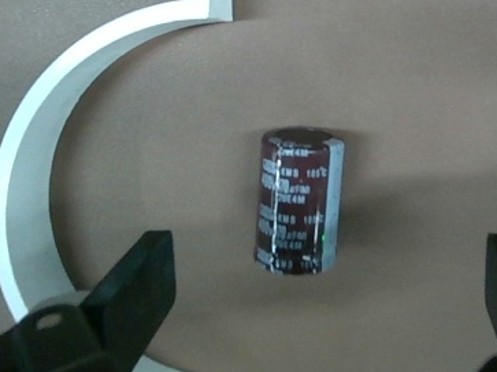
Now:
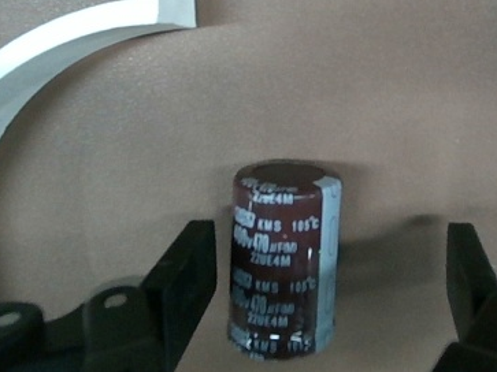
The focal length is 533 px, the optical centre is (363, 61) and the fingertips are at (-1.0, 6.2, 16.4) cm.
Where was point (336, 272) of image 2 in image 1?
[339, 212]
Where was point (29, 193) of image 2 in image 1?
[96, 149]
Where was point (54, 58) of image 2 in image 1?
[121, 44]
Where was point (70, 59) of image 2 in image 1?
[132, 44]
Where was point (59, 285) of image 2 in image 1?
[118, 222]
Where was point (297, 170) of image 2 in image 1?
[311, 133]
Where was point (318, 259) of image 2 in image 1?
[326, 200]
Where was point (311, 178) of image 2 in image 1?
[321, 139]
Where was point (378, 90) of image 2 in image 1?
[376, 75]
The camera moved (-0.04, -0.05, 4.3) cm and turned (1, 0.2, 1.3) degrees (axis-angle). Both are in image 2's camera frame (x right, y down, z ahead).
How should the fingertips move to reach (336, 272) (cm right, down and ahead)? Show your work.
Same point in image 1: (339, 212)
Lens distortion: small
Corrected for the turn = (339, 212) rotated by (-1, -0.2, -1.3) degrees = (341, 223)
Disparity in y = 223 - 272 = -49 px
Pixels from centre = 223 - 61 = 162 px
Depth = (focal length * move down - pixels from centre * move ahead) / disparity = (533 * (-0.05) - 162 * 4.3) / (-49) = (-26.65 - 696.6) / (-49) = -723.25 / (-49) = 14.8 cm
Right of the camera = (x - centre x) * depth / focal length = (336 - 363) * 14.8 / 533 = -0.7 cm
Down from the camera = (y - centre y) * depth / focal length = (272 - 61) * 14.8 / 533 = 5.9 cm
Offset = (right, down, depth) - fingertips = (-0.7, 5.9, 14.8) - (-1.0, 6.2, 16.4) = (0.3, -0.3, -1.6) cm
If I closed now, would that point be between the fingertips? yes
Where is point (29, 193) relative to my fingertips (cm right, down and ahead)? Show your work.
Same point in image 1: (96, 149)
Lens distortion: small
Corrected for the turn = (96, 149) rotated by (-1, -0.2, -1.3) degrees = (95, 165)
Disparity in x = 95 - 29 = 66 px
Pixels from centre = 95 - 363 = -268 px
Depth = (focal length * move right - pixels from centre * move ahead) / disparity = (533 * (-0.04) - (-268) * 4.3) / 66 = (-21.32 - (-1152.4)) / 66 = 1131.08 / 66 = 17.1 cm
Right of the camera = (x - centre x) * depth / focal length = (29 - 363) * 17.1 / 533 = -10.7 cm
Down from the camera = (y - centre y) * depth / focal length = (193 - 61) * 17.1 / 533 = 4.2 cm
Offset = (right, down, depth) - fingertips = (-10.7, 4.2, 17.1) - (-1.0, 6.2, 16.4) = (-9.7, -2.0, 0.7) cm
If I closed now, would that point be between the fingertips? no
